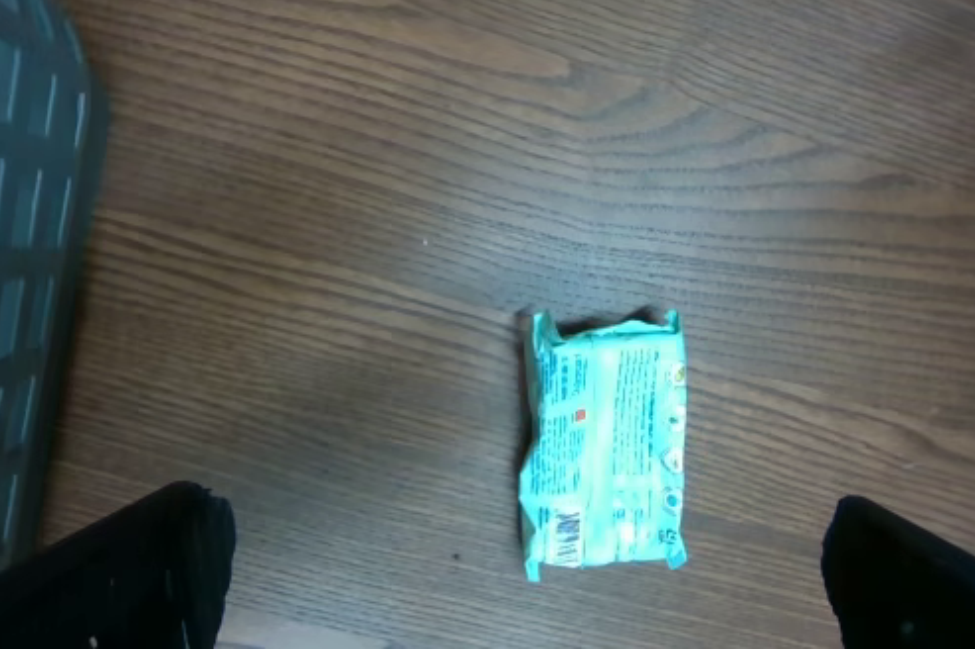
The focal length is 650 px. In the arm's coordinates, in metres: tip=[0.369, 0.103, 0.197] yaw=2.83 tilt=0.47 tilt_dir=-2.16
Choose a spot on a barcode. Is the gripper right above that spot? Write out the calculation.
Barcode: pixel (568, 549)
Spot straight below the gripper: (457, 366)
Gap right in the image ≈ 0.051 m
Gap up in the image ≈ -0.082 m
Image right, in the arm's axes = (cos(yaw), sin(yaw)) = (cos(2.83), sin(2.83)) = (-0.952, 0.307)
Image up, in the arm's axes = (-sin(yaw), cos(yaw)) = (-0.307, -0.952)
Move = gap right * image right + gap up * image up = 0.051 * (-0.952, 0.307) + (-0.082) * (-0.307, -0.952) = (-0.023, 0.094) m
New position = tip + move = (0.369, 0.103) + (-0.023, 0.094) = (0.346, 0.197) m
Distance to move = sqrt((-0.023)^2 + 0.094^2) = 0.097 m
Lined up (within 0.02 m)? 0.097 >= 0.02, so no
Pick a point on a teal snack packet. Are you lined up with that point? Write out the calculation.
Teal snack packet: pixel (604, 467)
Spot straight below the gripper: (457, 366)
Gap right in the image ≈ 0.064 m
Gap up in the image ≈ -0.043 m
Image right, in the arm's axes = (cos(yaw), sin(yaw)) = (cos(2.83), sin(2.83)) = (-0.952, 0.307)
Image up, in the arm's axes = (-sin(yaw), cos(yaw)) = (-0.307, -0.952)
Move = gap right * image right + gap up * image up = 0.064 * (-0.952, 0.307) + (-0.043) * (-0.307, -0.952) = (-0.048, 0.061) m
New position = tip + move = (0.369, 0.103) + (-0.048, 0.061) = (0.321, 0.164) m
Distance to move = sqrt((-0.048)^2 + 0.061^2) = 0.078 m
Lined up (within 0.02 m)? 0.078 >= 0.02, so no
